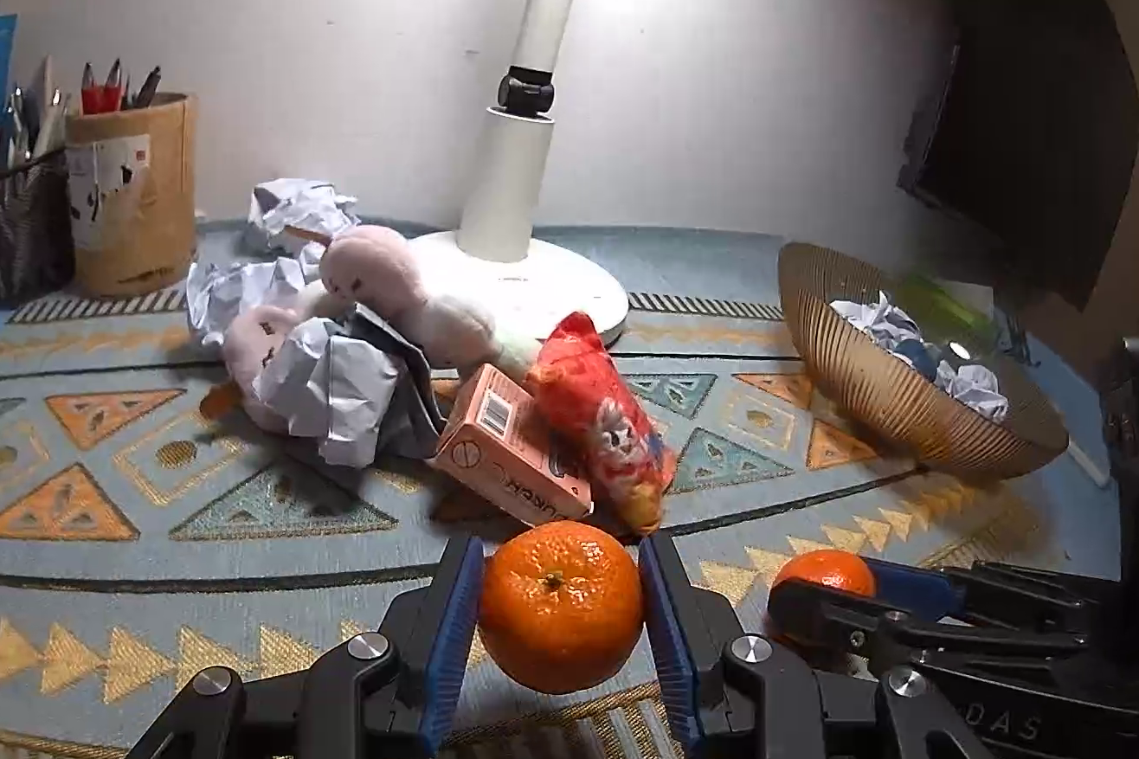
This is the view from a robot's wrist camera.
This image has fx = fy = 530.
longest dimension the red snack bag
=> 0.080 m
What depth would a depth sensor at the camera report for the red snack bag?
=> 0.179 m
